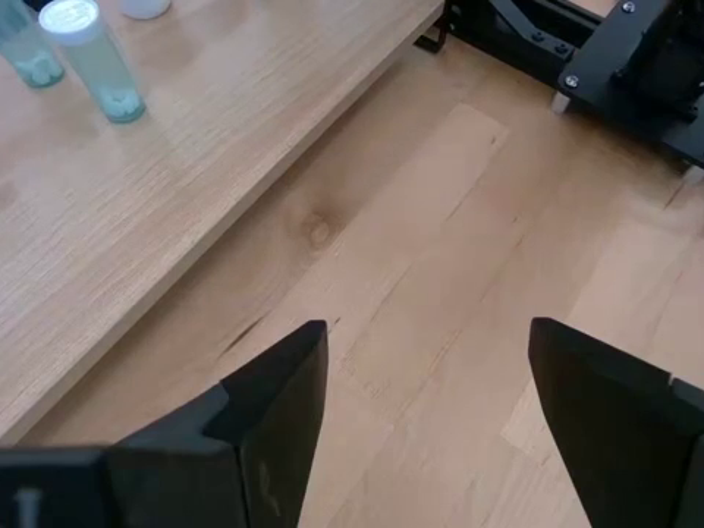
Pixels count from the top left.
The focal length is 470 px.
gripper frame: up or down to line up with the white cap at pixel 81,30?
up

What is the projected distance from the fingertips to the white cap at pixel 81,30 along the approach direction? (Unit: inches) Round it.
about 6 inches

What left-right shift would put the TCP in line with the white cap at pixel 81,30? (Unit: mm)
left by 158 millimetres

